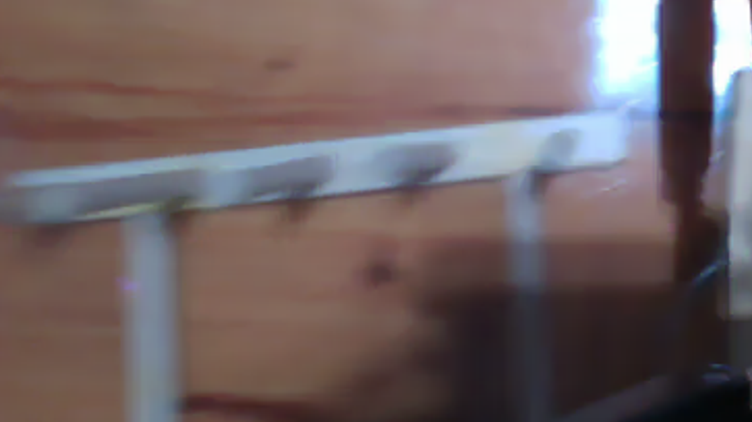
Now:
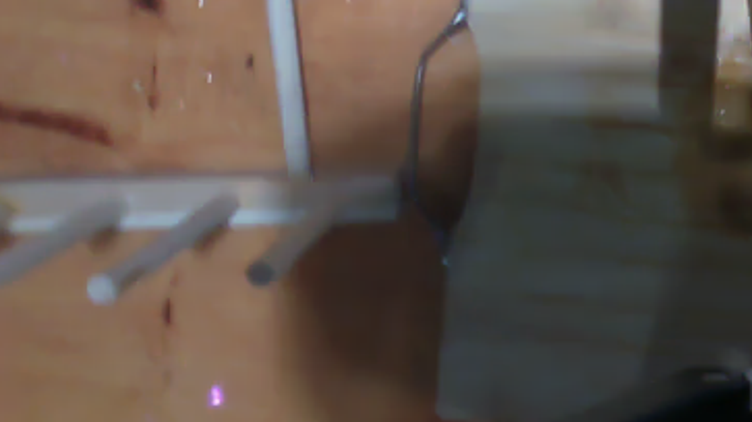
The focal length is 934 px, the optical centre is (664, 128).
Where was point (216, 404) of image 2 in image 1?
out of view
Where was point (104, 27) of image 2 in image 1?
[343, 301]
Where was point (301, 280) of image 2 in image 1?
out of view
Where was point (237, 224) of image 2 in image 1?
out of view
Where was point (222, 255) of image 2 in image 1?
out of view
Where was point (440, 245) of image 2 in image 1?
out of view
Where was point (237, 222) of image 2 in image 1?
out of view
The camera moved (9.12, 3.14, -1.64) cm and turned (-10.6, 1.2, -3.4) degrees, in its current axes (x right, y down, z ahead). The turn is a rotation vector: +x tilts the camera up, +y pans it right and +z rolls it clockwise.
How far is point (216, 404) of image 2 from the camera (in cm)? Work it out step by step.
In image 1: out of view, so can't triangulate
Depth by eye ≈ 40.1 cm
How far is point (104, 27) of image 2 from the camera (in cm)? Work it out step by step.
In image 1: (343, 301)
Lens distortion: small
With the camera's turn undone = (343, 301) rotated by (10.6, -1.2, 3.4) degrees = (321, 107)
Disparity in x = 321 − 104 = 217 px
Pixels from centre = 321 − 664 = -343 px
Depth = (focal length × move right − pixels from centre × move ahead) / disparity = (934 × 9.12 − (-343) × (-1.64)) / 217 = (8518.08 − 562.52) / 217 = 7955.56 / 217 = 36.7 cm
